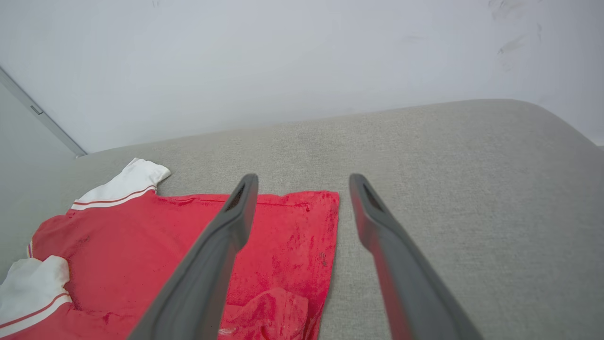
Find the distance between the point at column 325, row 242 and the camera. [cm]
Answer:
23.0 cm from the camera.
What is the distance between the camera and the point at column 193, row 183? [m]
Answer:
Roughly 0.357 m from the viewpoint.
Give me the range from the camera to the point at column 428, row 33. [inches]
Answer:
Roughly 19.0 in.
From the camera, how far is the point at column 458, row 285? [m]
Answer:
I'd say 0.186 m.
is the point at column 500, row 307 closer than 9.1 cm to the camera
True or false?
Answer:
false
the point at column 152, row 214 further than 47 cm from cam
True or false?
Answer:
false
